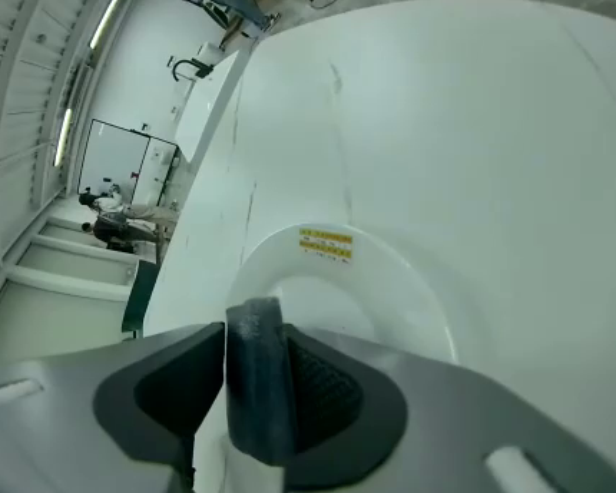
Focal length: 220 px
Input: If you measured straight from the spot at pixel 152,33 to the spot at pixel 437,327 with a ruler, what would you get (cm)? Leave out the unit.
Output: 661.0
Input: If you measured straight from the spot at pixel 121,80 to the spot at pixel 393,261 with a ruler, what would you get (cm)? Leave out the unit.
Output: 640.2
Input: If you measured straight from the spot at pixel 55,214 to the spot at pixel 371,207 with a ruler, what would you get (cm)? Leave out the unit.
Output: 629.0
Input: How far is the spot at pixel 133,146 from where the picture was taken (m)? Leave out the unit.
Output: 2.426
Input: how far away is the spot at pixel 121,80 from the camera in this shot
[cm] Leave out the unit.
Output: 295.9
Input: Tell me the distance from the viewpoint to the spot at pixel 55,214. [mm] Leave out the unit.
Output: 2813
